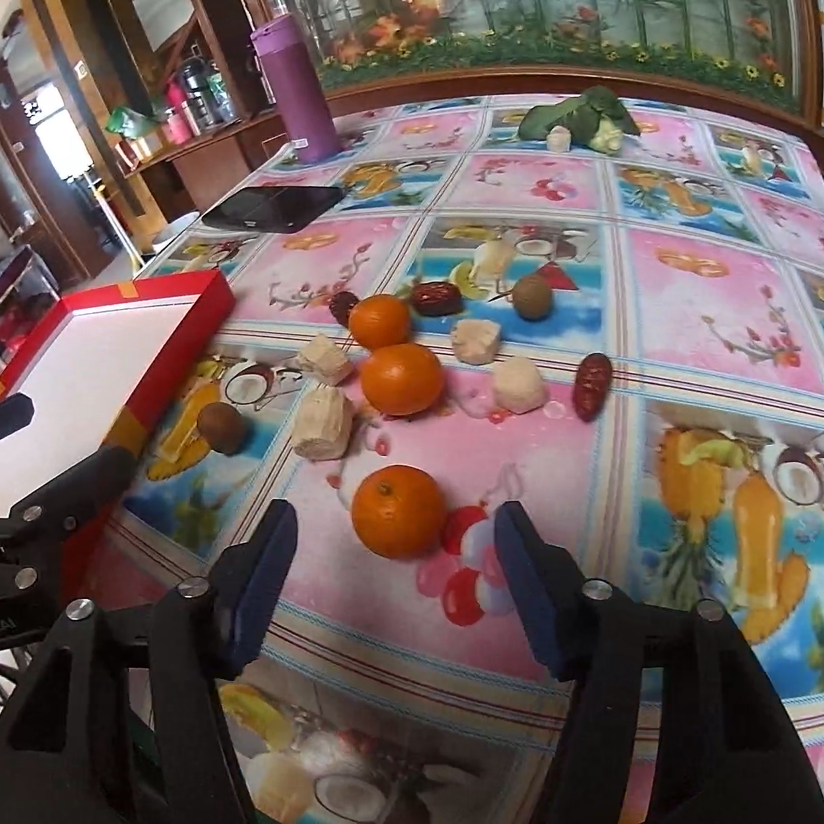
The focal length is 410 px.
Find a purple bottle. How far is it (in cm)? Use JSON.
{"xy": [300, 107], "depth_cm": 41.6}
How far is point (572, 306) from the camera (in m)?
0.202
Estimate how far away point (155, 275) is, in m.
0.361
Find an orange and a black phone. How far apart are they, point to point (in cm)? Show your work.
Orange: at (396, 509), depth ≈ 12.6 cm
Black phone: at (259, 207), depth ≈ 37.3 cm
Gap across the image ≈ 27.1 cm
Depth gap = 37.3 − 12.6 = 24.7 cm
Total distance = √(gap across the image² + depth gap²) = √(27.1² + 24.7²) = 36.7 cm
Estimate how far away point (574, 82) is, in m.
0.797
